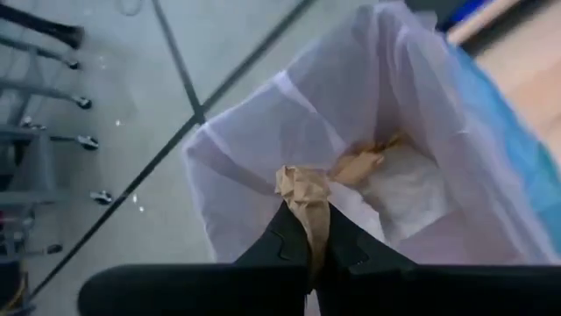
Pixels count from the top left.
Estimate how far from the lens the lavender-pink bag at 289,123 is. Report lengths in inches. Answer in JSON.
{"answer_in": 8.4}
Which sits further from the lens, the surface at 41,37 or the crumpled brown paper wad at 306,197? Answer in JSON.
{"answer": "surface at 41,37"}
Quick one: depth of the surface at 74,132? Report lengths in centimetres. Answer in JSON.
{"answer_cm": 287.5}
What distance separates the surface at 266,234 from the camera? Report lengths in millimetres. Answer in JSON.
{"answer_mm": 72}
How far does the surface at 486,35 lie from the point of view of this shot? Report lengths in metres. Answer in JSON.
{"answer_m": 0.319}
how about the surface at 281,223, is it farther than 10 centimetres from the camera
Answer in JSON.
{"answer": false}
